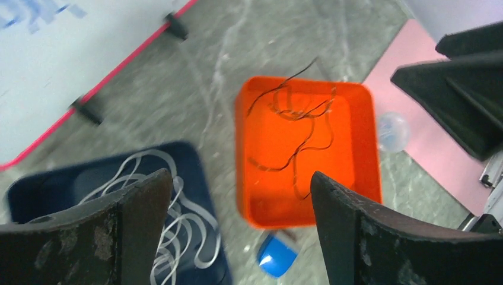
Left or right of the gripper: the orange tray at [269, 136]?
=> right
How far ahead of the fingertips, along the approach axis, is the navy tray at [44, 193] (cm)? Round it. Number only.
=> 6
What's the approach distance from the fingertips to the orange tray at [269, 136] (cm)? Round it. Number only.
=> 16
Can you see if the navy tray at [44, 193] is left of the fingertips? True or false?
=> true
